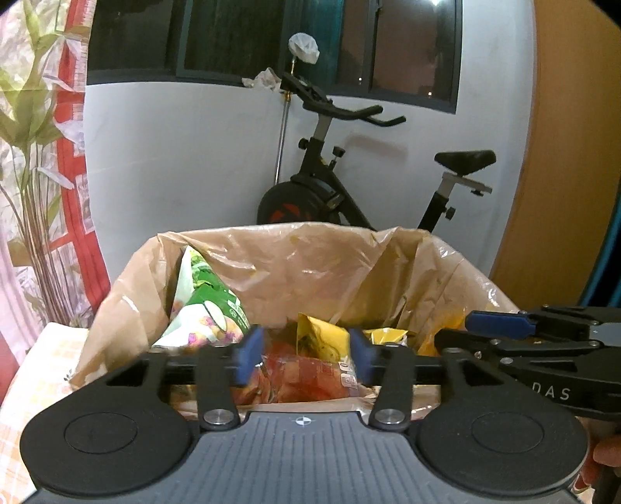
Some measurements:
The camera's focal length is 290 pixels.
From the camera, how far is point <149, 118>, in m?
0.860 metres

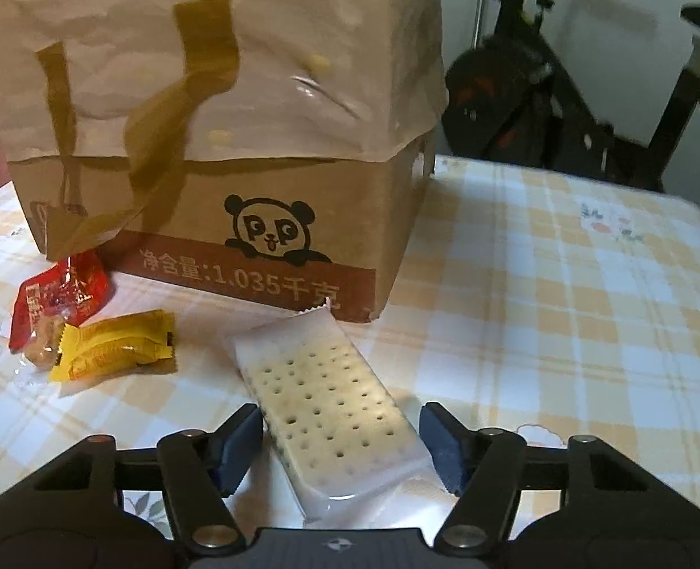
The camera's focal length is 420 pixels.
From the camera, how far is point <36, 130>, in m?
0.204 metres

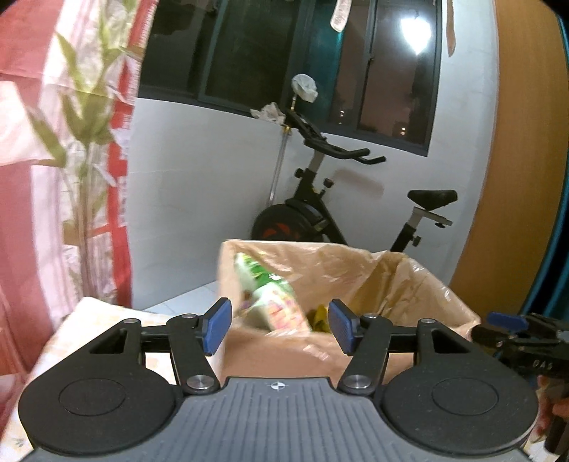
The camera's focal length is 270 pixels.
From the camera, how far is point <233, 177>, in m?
1.430 metres

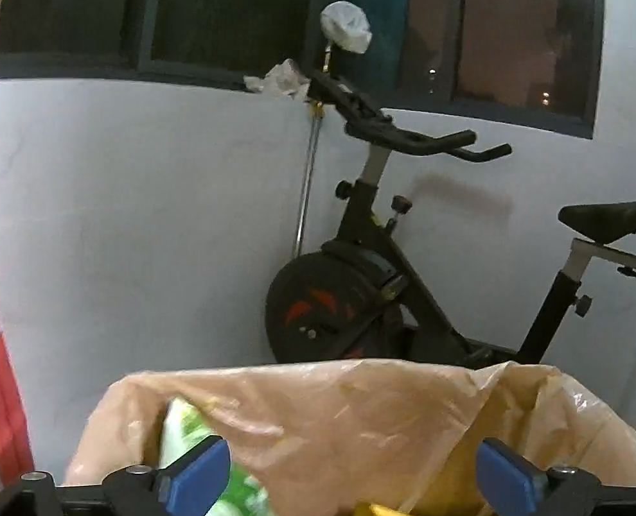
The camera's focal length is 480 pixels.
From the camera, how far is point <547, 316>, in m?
1.024 metres

